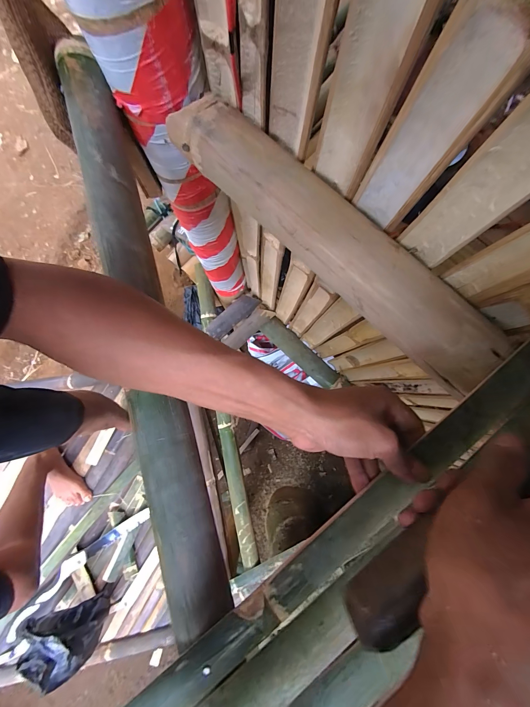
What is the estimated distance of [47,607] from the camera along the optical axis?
32.32 inches

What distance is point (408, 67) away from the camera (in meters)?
0.184

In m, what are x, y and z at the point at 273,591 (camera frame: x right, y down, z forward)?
(0.007, 0.191, 0.224)

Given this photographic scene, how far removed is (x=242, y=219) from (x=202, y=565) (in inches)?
20.72

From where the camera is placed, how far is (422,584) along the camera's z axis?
6.37 inches

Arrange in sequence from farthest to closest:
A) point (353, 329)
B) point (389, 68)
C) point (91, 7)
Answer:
point (353, 329) > point (91, 7) > point (389, 68)

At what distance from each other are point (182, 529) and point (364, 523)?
0.154 meters

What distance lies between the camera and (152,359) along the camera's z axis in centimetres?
20.6

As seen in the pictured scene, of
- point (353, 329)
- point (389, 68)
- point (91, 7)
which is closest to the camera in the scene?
point (389, 68)

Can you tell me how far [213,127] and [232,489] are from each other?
82.6cm

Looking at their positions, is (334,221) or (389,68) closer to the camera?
(389,68)

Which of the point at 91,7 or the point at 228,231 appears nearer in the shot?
the point at 91,7

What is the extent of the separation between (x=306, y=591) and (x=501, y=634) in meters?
0.148

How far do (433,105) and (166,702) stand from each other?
0.475 metres

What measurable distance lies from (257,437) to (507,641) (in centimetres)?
148.3

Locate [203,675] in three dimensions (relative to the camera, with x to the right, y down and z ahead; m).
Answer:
(-0.047, 0.245, 0.212)

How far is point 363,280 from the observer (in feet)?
0.917

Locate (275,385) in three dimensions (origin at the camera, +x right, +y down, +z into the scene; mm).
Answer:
(8, 25, 215)

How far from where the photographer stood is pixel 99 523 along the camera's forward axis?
87.3cm

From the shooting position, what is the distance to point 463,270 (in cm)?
26.9

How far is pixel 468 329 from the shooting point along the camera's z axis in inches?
10.35

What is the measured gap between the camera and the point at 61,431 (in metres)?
0.473

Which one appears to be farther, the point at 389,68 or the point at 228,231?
the point at 228,231
